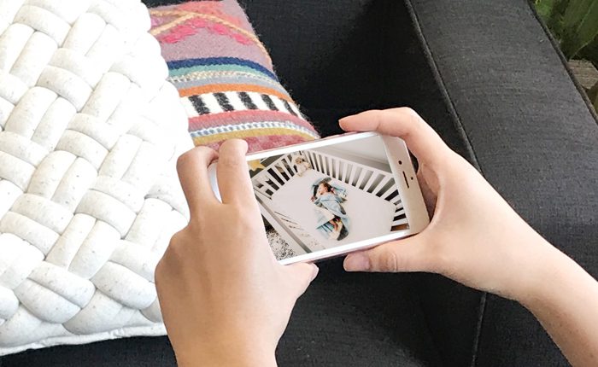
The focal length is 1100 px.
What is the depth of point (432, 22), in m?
0.932
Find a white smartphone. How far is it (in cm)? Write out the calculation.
Location: (336, 195)
Endpoints: (218, 197), (419, 190)
Span in the image = √((419 − 218)² + (197 − 190)²) = 201 px
Actual span ≈ 13.2 cm
Distance from the camera = focal length × actual span ÷ span in the image = 1100 × 13.2 ÷ 201 = 72.2 cm
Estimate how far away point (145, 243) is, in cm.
71.7
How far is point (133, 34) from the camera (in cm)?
77.4
